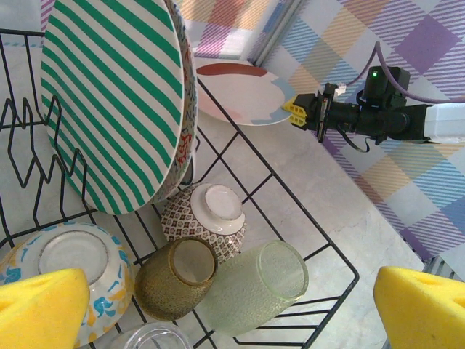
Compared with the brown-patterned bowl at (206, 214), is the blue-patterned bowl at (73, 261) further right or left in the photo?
left
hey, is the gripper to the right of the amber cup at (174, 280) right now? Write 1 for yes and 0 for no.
1
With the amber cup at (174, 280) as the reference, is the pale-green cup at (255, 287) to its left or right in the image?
right
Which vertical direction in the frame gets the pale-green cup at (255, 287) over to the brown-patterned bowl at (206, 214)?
up
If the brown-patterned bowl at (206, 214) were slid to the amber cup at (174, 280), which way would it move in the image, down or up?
down
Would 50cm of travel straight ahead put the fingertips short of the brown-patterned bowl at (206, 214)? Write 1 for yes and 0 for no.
0
